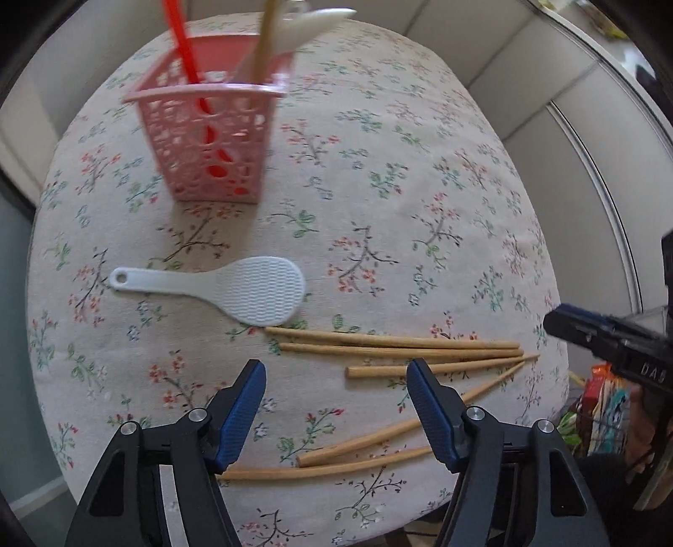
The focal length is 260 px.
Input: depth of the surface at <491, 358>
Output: 20.8 centimeters.
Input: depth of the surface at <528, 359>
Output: 22.7 centimeters.
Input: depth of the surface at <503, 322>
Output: 22.3 centimeters.
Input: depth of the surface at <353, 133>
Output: 21.5 centimeters.
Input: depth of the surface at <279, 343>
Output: 15.6 centimeters.
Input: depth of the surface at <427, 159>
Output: 23.8 centimeters.
